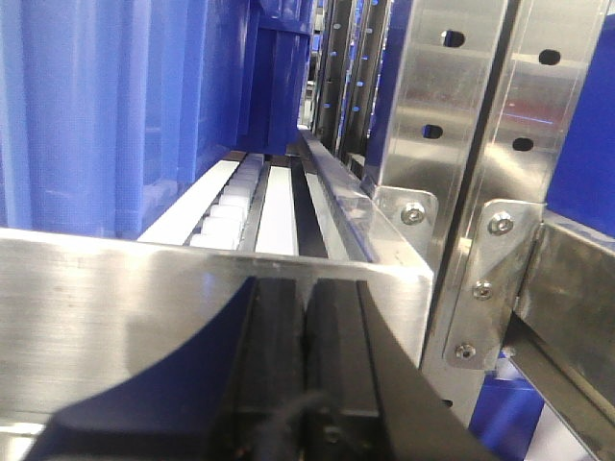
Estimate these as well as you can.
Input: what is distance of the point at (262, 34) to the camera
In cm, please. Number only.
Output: 58
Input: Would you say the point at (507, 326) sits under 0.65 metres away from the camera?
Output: Yes.
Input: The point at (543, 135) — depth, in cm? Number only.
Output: 27
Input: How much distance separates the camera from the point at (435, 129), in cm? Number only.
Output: 26
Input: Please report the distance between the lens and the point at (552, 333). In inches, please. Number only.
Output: 11
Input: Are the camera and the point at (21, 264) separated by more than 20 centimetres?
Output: No.
